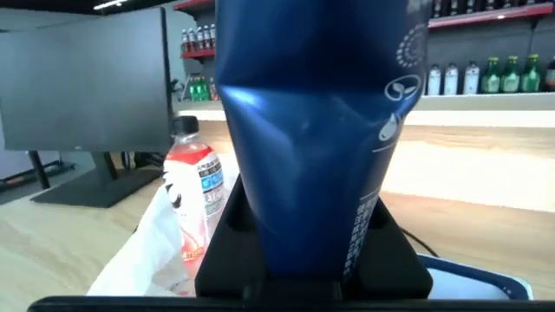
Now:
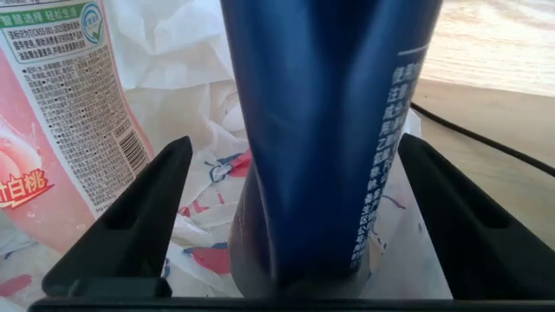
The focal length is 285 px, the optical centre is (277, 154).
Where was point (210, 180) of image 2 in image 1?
hidden
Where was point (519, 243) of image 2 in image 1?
on the gripper
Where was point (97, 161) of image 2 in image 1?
hidden
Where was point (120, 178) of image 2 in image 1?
hidden
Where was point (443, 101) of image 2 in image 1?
[404, 210]
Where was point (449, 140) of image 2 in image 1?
hidden
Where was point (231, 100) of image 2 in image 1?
hidden
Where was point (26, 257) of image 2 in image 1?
[185, 284]
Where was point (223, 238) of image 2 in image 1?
hidden
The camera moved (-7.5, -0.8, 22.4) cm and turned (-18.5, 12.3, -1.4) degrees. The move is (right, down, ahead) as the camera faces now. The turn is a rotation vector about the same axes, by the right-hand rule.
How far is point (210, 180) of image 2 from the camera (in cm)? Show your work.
In image 1: hidden, so can't triangulate
Depth ≈ 20.5 cm
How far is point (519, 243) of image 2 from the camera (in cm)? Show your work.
In image 1: it moves with the camera, so can't triangulate
Depth ≈ 7.2 cm
